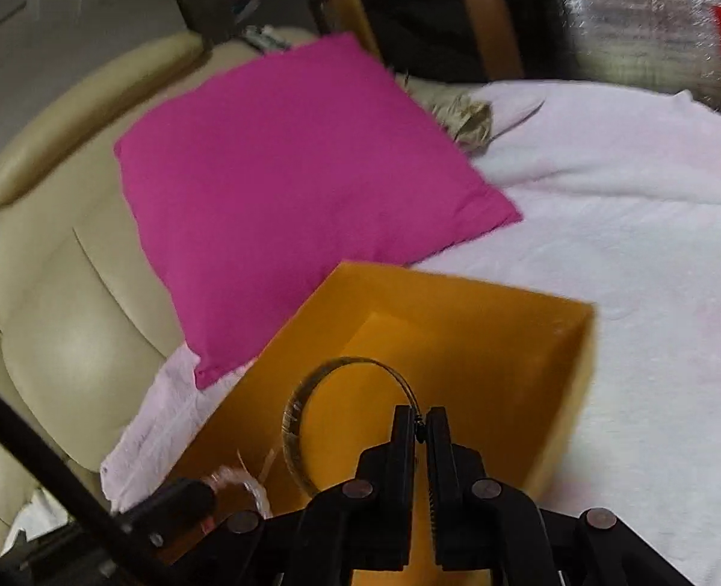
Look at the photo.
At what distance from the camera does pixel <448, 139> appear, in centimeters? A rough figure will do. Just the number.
39

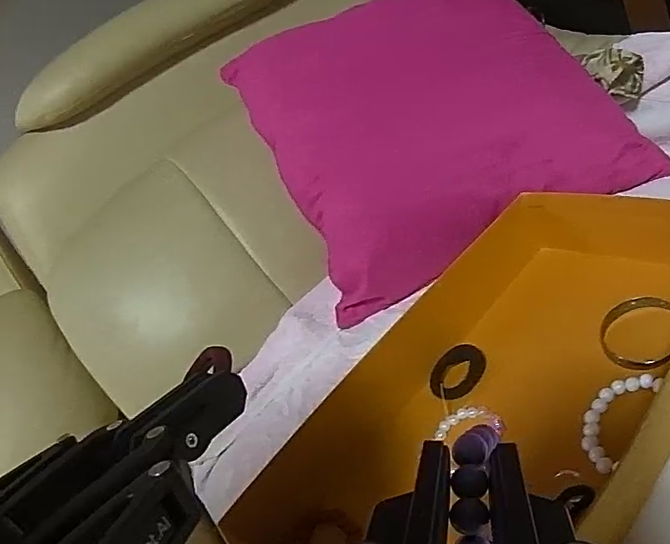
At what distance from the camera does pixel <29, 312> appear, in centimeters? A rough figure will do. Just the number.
67

